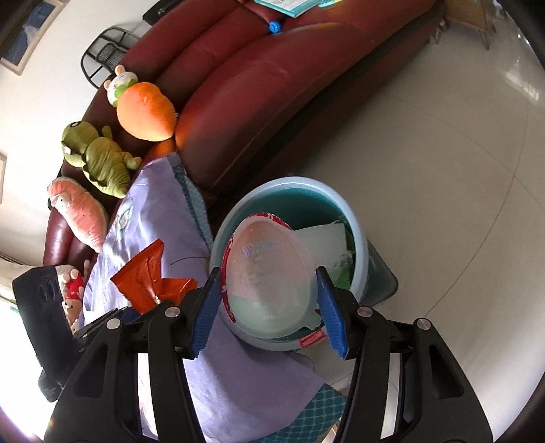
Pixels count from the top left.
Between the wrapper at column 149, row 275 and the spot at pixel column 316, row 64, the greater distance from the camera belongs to the spot at pixel column 316, row 64.
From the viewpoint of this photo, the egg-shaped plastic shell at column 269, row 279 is 110 millimetres away.
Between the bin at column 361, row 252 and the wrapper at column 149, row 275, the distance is 223 millimetres.
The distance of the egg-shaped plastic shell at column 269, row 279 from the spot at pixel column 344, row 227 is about 237 millimetres.
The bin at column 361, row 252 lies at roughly 202 millimetres from the camera.
